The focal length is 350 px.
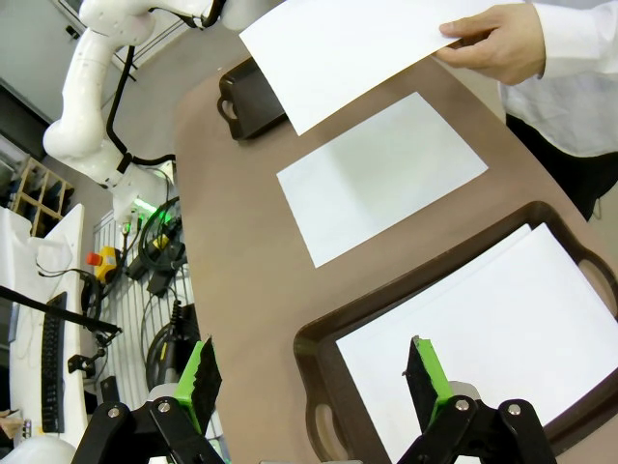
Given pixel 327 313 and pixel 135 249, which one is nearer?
pixel 327 313

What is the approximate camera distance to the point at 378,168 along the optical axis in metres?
0.537

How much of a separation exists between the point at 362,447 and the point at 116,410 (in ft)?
1.217

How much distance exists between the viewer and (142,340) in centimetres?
78.5

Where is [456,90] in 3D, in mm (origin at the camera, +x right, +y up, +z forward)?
(256, 268, 540)

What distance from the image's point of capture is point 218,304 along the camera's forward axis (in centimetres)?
55.7

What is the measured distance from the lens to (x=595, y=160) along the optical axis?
496 millimetres

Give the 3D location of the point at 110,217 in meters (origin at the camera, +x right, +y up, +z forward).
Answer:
(-0.696, 0.088, 1.070)

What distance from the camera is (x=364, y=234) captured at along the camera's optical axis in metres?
0.502

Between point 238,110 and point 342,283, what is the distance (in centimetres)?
49.6

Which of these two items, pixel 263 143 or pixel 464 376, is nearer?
pixel 464 376

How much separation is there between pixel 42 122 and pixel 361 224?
5408mm

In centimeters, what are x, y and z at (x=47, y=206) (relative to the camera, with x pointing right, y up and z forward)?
(-269.3, 36.8, 283.0)

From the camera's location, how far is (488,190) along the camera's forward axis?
1.467 ft

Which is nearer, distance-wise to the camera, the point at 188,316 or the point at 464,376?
the point at 464,376

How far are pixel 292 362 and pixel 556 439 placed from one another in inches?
14.23

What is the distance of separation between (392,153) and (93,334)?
3.136 ft

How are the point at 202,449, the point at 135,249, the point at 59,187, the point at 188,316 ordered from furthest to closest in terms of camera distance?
the point at 59,187 > the point at 135,249 > the point at 188,316 > the point at 202,449

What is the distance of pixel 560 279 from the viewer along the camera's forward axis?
0.351 m

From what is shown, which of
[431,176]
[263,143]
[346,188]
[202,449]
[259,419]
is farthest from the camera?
[263,143]

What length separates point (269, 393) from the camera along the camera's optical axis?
0.456 m

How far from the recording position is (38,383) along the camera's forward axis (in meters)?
0.813

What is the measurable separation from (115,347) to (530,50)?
105.8cm
